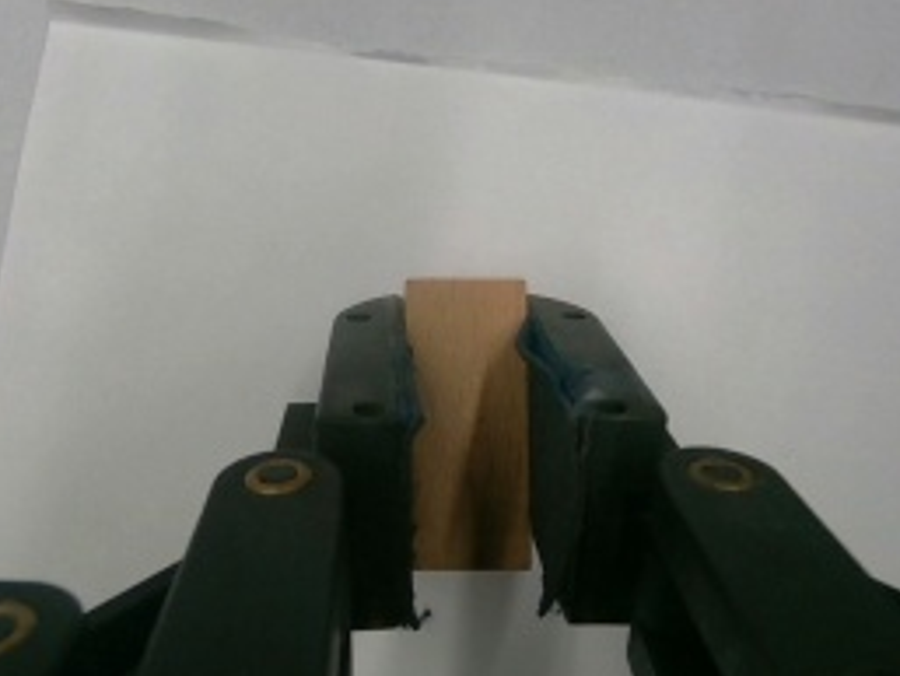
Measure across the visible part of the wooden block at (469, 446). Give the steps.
True size ≈ 3.9 cm
Edges: (464, 280), (474, 570)
Size in the image = √((474 − 464)² + (570 − 280)²) = 290 px
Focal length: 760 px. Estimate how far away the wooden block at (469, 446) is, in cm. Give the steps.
Distance = focal length × true size ÷ size in the image = 760 × 3.9 ÷ 290 = 10.2 cm
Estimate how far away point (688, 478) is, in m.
0.08
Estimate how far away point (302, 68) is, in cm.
12.0
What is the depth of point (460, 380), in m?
0.10
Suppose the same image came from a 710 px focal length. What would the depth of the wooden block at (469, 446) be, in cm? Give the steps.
Distance = focal length × true size ÷ size in the image = 710 × 3.9 ÷ 290 = 9.5 cm
